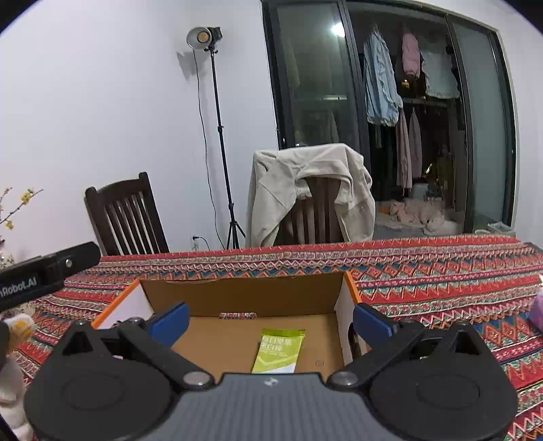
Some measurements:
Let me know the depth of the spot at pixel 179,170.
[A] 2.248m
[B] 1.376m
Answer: [B] 1.376m
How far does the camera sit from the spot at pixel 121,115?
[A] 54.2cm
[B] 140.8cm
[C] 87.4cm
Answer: [C] 87.4cm
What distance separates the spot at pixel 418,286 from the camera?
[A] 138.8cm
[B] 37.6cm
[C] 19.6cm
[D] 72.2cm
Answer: [B] 37.6cm
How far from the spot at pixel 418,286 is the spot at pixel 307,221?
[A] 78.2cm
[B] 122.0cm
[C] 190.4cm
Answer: [A] 78.2cm
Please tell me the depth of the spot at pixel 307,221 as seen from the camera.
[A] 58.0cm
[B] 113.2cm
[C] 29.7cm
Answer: [B] 113.2cm
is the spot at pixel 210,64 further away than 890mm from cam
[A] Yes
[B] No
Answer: [A] Yes
